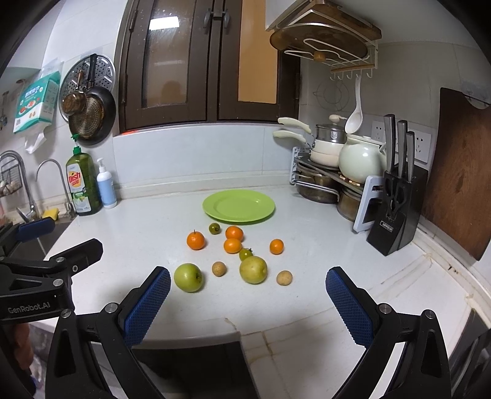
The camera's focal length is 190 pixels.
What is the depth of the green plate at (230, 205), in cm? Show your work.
Real size ≈ 22.0 cm
Edge pixels: (202, 206), (274, 206)
Apparent size = 274 − 202 = 72 px
Distance = focal length × real size ÷ apparent size = 190 × 22.0 ÷ 72 = 58.1 cm
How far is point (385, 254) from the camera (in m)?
0.39
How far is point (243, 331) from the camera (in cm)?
24.0
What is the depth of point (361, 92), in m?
0.53
